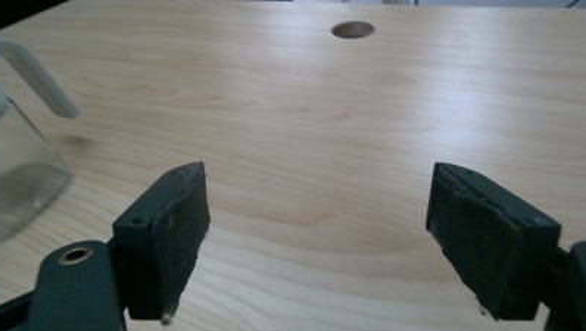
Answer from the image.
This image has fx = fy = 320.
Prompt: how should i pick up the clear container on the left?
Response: grip it gently by its handle and keep it upright, since it could be breakable.

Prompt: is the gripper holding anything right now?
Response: no, the jaws are open with nothing between them.

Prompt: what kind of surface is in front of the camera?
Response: a light wood-grain tabletop

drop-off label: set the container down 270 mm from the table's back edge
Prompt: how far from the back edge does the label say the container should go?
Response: the label says 270 mm from the back edge.

Prompt: From the camera's point of view, is the jar at (9, 177) or the surface at (218, 314) farther away?
Response: the jar at (9, 177)

